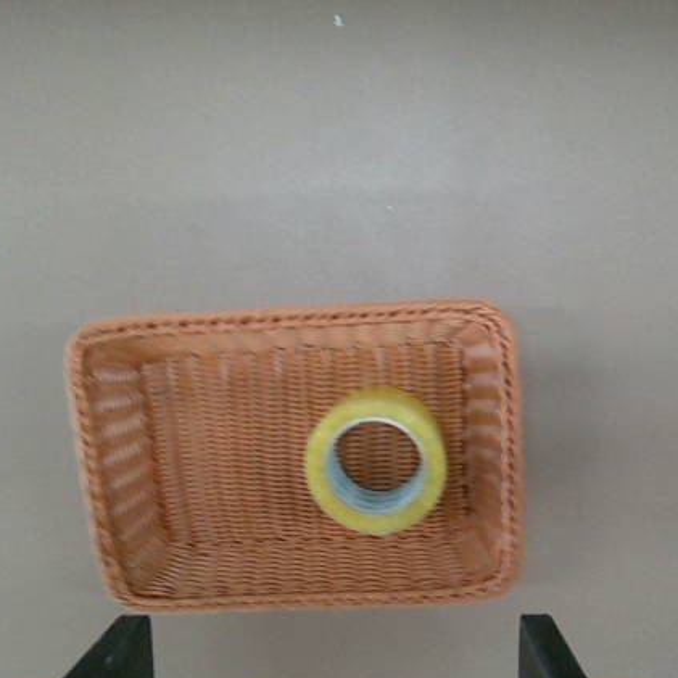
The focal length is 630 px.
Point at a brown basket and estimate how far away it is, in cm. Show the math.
Pixel: (198, 409)
Opposite edges: (82, 470), (521, 448)
Size in the image = √((521 − 82)² + (470 − 448)²) = 440 px
True size ≈ 34.5 cm
Distance = focal length × true size / size in the image = 630 × 34.5 / 440 = 49.4 cm
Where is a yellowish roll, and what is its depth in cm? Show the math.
Pixel: (366, 511)
Opposite edges: (349, 396), (402, 528)
Size in the image = √((402 − 349)² + (528 − 396)²) = 142 px
True size ≈ 11.4 cm
Distance = focal length × true size / size in the image = 630 × 11.4 / 142 = 50.6 cm
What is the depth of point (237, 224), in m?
0.515
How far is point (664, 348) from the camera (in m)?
0.531
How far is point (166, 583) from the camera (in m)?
0.531
